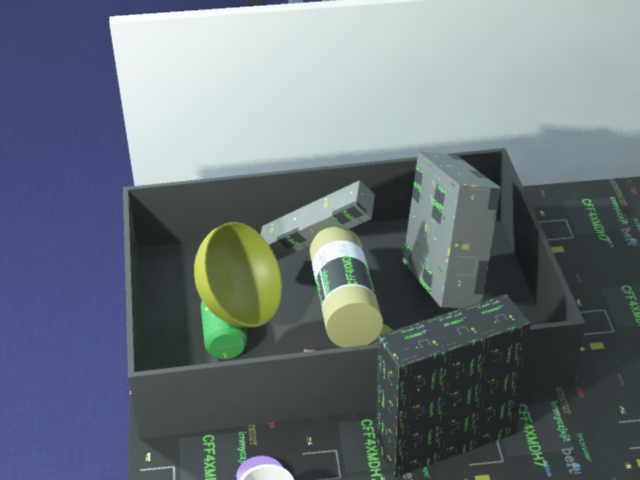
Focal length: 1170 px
How much distance separates the camera from the box seen at (450,383)?
1: 1.44 m
2: 2.12 m
Answer: 1
What distance separates the bowl seen at (238,276) from the camera?
1: 1.70 m
2: 0.77 m
Answer: 1
What's the distance to the bottle seen at (345,288) from the camera position?
1: 3.24 m
2: 1.09 m
3: 2.26 m
4: 1.57 m
Answer: 4
Any idea how far point (234,187) is from the bowl seen at (238,276)?
1: 0.18 m
2: 0.83 m
3: 0.39 m
Answer: 1
Given point (183,259) and point (24,255), return the one farther from the camera.
1: point (183,259)
2: point (24,255)
Answer: 2
